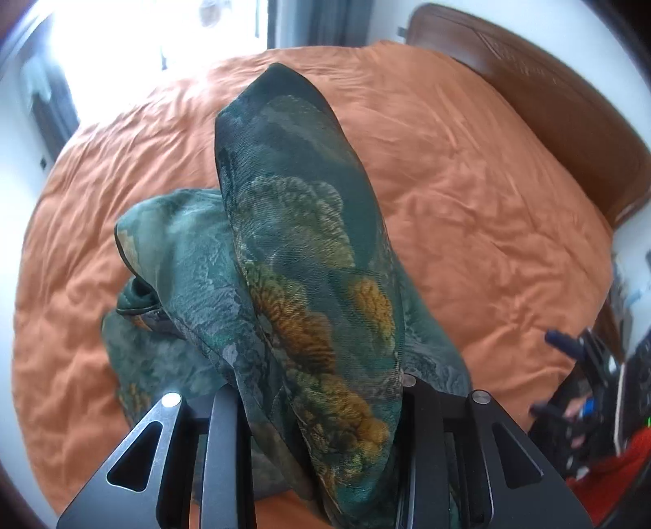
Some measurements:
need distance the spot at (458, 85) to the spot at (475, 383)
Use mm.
1147mm or so.
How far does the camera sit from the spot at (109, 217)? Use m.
Looks like 0.339m.
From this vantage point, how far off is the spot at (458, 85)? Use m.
Depth: 0.756m.
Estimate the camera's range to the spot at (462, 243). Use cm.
That's 40.3cm.
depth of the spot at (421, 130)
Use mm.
I'd estimate 593mm.
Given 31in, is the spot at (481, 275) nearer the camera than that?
yes
